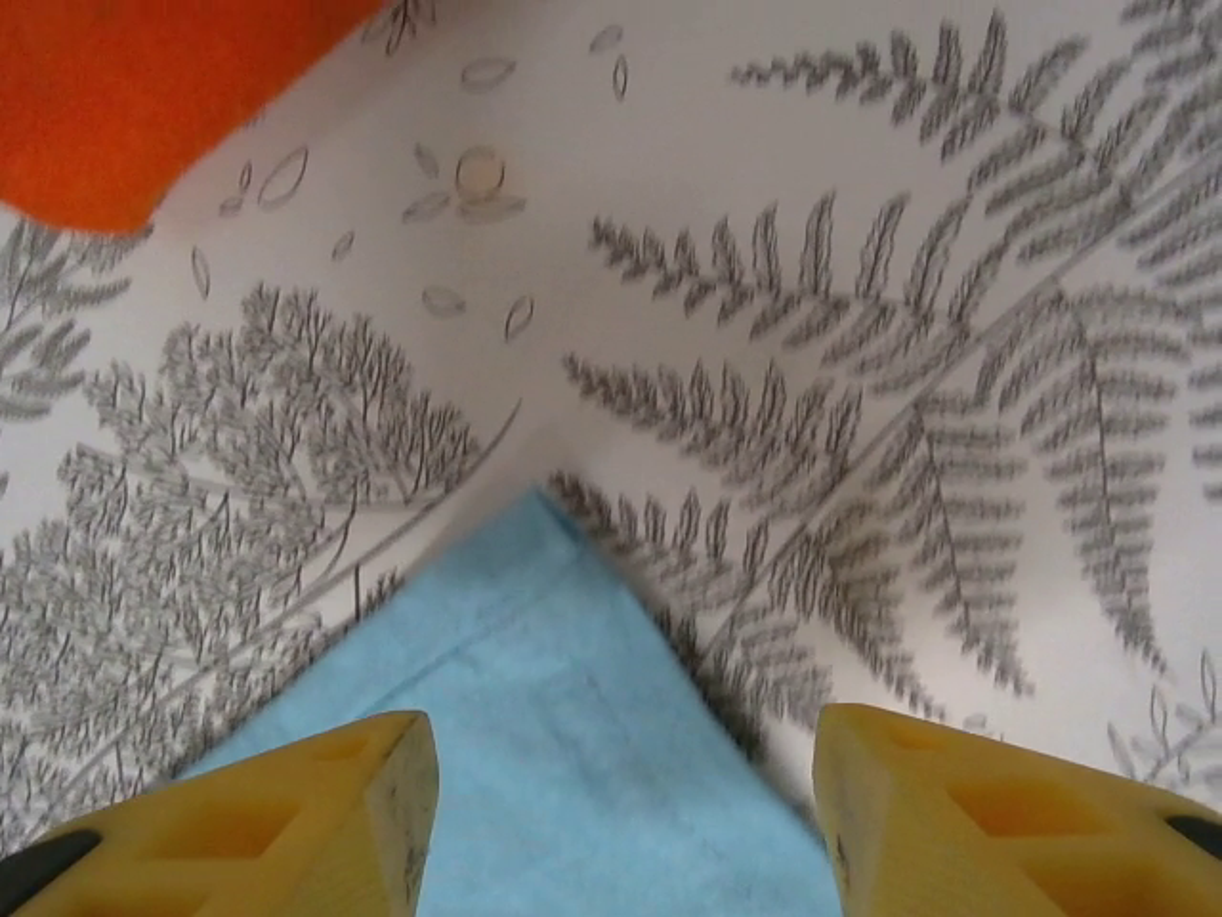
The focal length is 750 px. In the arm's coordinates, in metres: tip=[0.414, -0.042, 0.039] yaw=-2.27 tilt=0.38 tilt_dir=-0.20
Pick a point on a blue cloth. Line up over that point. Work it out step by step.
Blue cloth: at (600, 797)
Going straight down, the gripper lands at: (651, 674)
Gap right in the picture ≈ -0.008 m
Gap up in the picture ≈ -0.023 m
Picture right, in the arm's axes = (cos(yaw), sin(yaw)) = (cos(-2.27), sin(-2.27)) = (-0.644, -0.765)
Picture up, in the arm's axes = (-sin(yaw), cos(yaw)) = (0.765, -0.644)
Move = gap right × picture right + gap up × picture up = -0.008 × (-0.644, -0.765) + (-0.023) × (0.765, -0.644) = (-0.012, 0.021) m
New position = tip + move = (0.414, -0.042) + (-0.012, 0.021) = (0.402, -0.021) m
Length of the move = √((-0.012)² + 0.021²) = 0.024 m
Lined up before moving (within 0.02 m)? 0.024 ≥ 0.02, so no
